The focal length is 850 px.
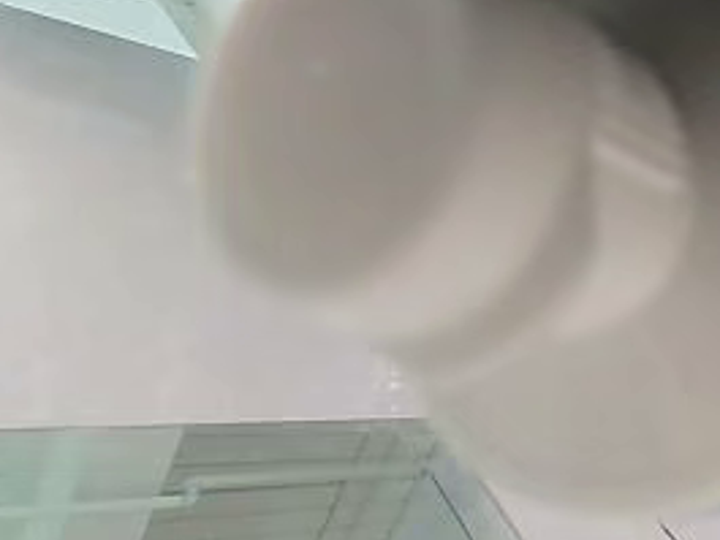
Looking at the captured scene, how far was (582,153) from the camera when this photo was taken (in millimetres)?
79

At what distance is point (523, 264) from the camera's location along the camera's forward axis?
0.268 feet

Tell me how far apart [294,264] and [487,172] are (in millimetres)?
21

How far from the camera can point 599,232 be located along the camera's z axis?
82 millimetres

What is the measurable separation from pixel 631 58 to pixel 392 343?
37 millimetres

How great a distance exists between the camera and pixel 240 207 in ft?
0.291

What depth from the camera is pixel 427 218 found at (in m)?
0.079

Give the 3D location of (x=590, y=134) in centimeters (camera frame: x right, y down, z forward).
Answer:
(2.2, -1.3, 7.9)

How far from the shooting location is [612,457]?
0.087 metres

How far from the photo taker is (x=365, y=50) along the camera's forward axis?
0.263 ft

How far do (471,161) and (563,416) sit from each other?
1.17 inches

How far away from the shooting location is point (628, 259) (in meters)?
0.083

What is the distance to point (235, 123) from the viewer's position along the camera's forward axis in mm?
91

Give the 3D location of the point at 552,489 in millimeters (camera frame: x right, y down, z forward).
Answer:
(20, 23, 90)

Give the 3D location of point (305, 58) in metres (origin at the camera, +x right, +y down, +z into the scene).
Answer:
(-0.005, -0.020, 0.085)
